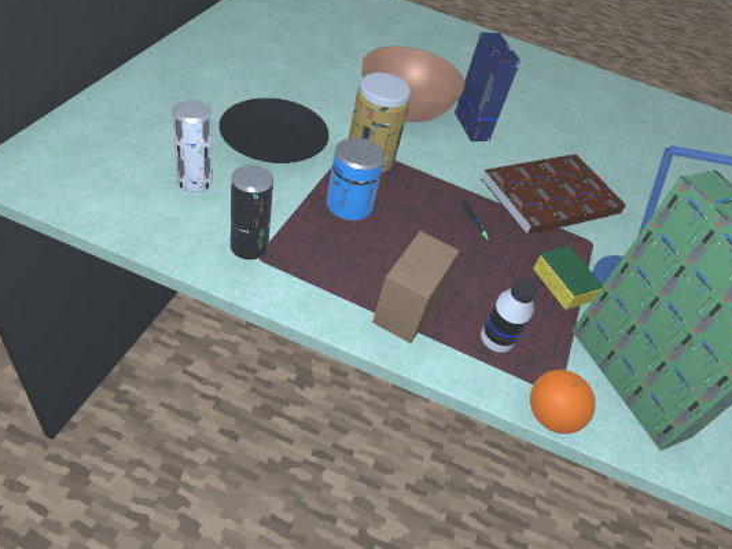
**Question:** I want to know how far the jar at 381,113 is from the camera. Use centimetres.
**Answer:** 92.8 cm.

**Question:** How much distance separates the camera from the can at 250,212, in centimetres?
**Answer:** 77.5 cm.

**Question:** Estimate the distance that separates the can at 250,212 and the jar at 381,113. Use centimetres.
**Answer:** 28.6 cm.

